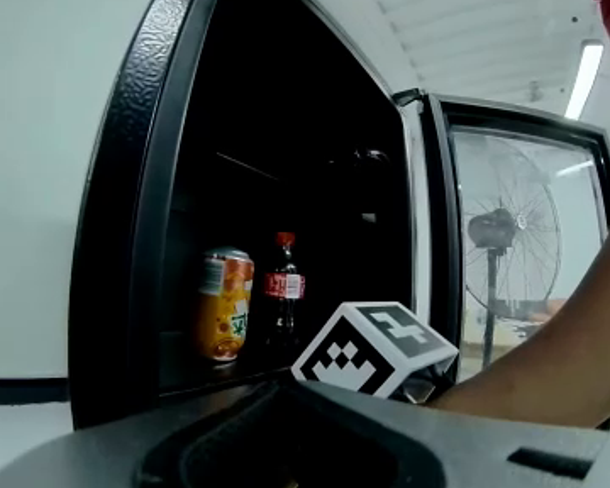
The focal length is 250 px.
The estimated depth of pixel 414,380 from the camera is 0.144m.
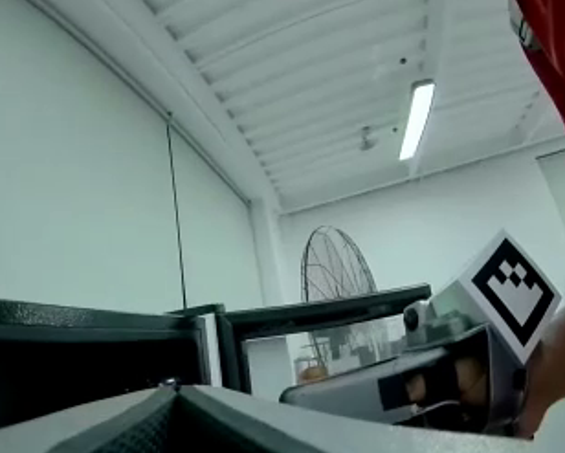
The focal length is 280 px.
The estimated depth of pixel 121,422 from the camera is 0.061m.
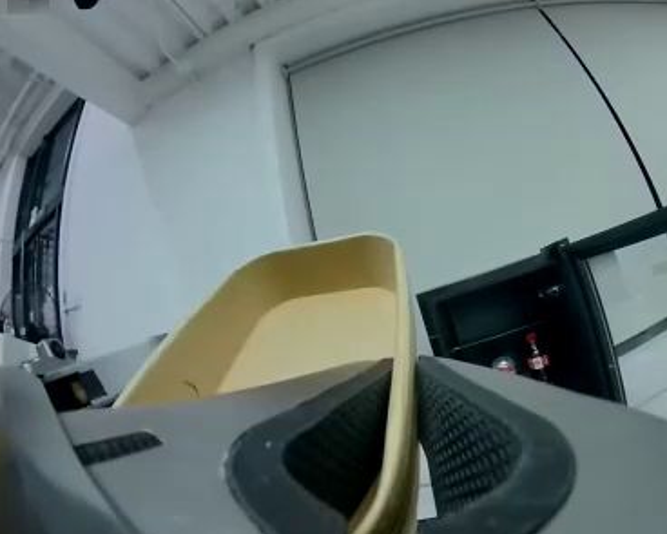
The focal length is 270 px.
The estimated depth of pixel 560,176 from the camera is 0.963m.
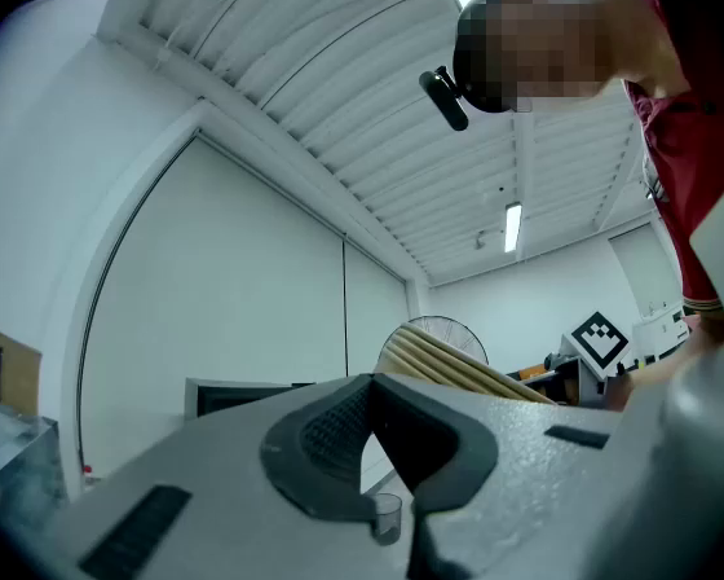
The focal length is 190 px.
The estimated depth of pixel 459,258 from the camera is 3.579m.
